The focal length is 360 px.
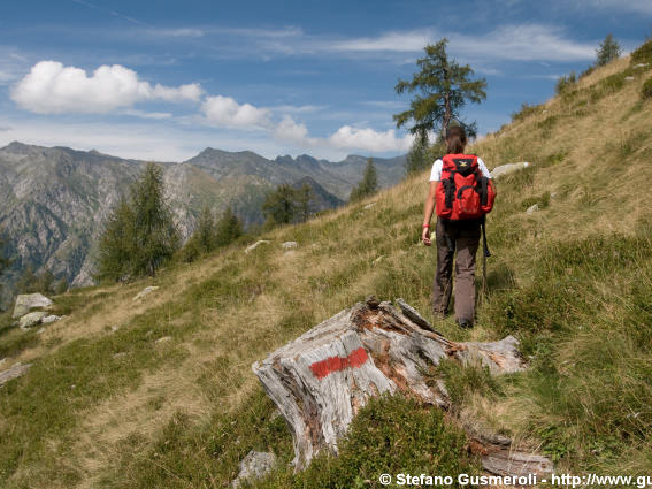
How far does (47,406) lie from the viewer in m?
9.70

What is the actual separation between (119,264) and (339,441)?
44.7m

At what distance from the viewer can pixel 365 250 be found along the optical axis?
11141 mm

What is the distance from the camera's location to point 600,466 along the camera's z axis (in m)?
2.30

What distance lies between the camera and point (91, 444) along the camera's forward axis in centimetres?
683

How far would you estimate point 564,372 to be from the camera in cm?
325

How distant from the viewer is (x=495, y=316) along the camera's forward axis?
476 centimetres

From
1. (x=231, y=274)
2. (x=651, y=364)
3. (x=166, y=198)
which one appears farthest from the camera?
(x=166, y=198)

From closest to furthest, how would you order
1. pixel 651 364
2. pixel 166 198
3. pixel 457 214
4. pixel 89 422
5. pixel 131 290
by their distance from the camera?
pixel 651 364 < pixel 457 214 < pixel 89 422 < pixel 131 290 < pixel 166 198

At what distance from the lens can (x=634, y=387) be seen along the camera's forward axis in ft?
8.71

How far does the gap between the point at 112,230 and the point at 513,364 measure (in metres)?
48.5

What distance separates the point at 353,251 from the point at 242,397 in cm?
665

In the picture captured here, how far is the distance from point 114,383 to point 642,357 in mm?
10766

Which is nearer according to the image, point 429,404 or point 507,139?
point 429,404

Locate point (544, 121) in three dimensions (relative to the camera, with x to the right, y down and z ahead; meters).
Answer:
(9.70, -5.46, 15.45)

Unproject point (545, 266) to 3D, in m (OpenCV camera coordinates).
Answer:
(3.39, 0.34, 5.37)

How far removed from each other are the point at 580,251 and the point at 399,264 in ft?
12.4

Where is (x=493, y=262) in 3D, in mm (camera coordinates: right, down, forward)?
(3255, 357, 6779)

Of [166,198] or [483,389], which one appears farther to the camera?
[166,198]

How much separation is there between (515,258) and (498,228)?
184 cm

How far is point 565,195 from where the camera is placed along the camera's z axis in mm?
8380

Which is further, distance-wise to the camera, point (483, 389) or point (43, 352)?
point (43, 352)

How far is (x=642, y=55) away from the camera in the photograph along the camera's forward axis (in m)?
17.0
